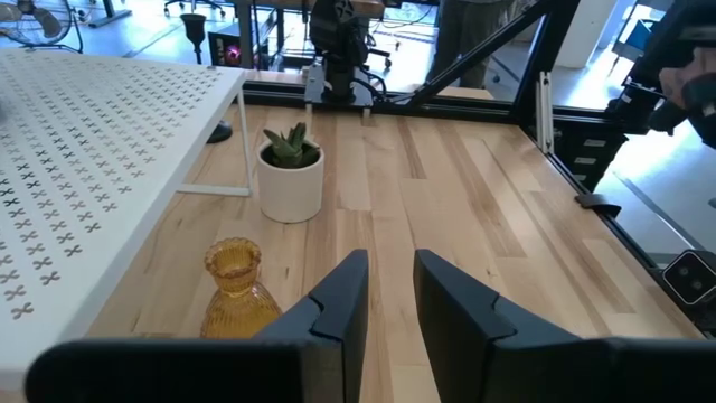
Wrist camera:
Of the two, the spot at pixel <122, 321> and the spot at pixel <643, 112>, the farther is the spot at pixel <643, 112>.
In this image, the depth of the spot at pixel <671, 187> is roughly 238.3 cm.
The depth of the spot at pixel <40, 259> is 16.4 cm.
Between the spot at pixel <462, 139> and the spot at pixel <687, 291>, the one lying at greater depth is the spot at pixel <462, 139>.
Measured point to point, the spot at pixel <40, 259> and the spot at pixel <474, 284> are 19.0 cm apart.
The spot at pixel <474, 284> appears at a camera distance of 8.1 cm.
